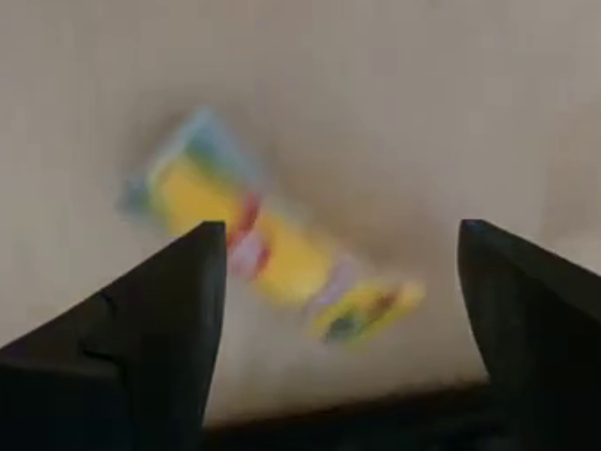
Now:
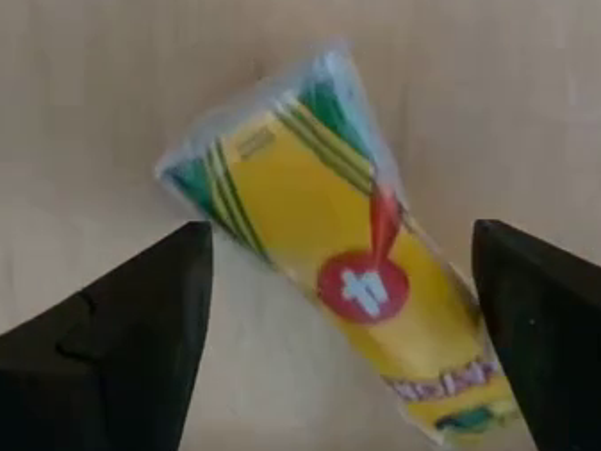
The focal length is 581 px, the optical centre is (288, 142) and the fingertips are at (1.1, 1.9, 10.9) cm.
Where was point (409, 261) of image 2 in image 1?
[272, 229]
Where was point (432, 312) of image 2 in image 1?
[294, 257]
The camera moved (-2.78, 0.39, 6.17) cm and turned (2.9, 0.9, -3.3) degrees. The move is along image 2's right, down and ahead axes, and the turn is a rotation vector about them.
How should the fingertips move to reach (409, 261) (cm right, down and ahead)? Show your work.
In image 1: (272, 229)
Lens distortion: small
With the camera's turn undone = (272, 229) rotated by (-2.9, -0.9, 3.3) degrees = (257, 258)
Shift in x = 257 - 409 = -152 px
Pixels from centre = 257 - 288 = -31 px
Depth = (focal length × move right - pixels from centre × move ahead) / shift = (581 × (-2.78) - (-31) × 6.17) / (-152) = (-1615.18 - (-191.27)) / (-152) = -1423.91 / (-152) = 9.4 cm
Right of the camera = (x - centre x) × depth / focal length = (409 - 288) × 9.4 / 581 = 2.0 cm
Down from the camera = (y - centre y) × depth / focal length = (261 - 142) × 9.4 / 581 = 1.9 cm
Offset = (right, down, depth) - fingertips = (2.0, 1.9, 9.4) - (1.1, 1.9, 10.9) = (0.9, 0.0, -1.5) cm
Would closing now pinch that exact spot? yes
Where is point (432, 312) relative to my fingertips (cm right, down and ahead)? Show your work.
In image 1: (294, 257)
Lens distortion: small
With the camera's turn undone = (294, 257) rotated by (-2.9, -0.9, 3.3) degrees = (277, 288)
Shift in x = 277 - 432 = -155 px
Pixels from centre = 277 - 288 = -11 px
Depth = (focal length × move right - pixels from centre × move ahead) / shift = (581 × (-2.78) - (-11) × 6.17) / (-155) = (-1615.18 - (-67.87)) / (-155) = -1547.31 / (-155) = 10.0 cm
Right of the camera = (x - centre x) × depth / focal length = (432 - 288) × 10.0 / 581 = 2.5 cm
Down from the camera = (y - centre y) × depth / focal length = (312 - 142) × 10.0 / 581 = 2.9 cm
Offset = (right, down, depth) - fingertips = (2.5, 2.9, 10.0) - (1.1, 1.9, 10.9) = (1.4, 1.0, -0.9) cm
Would closing now pinch that exact spot? yes
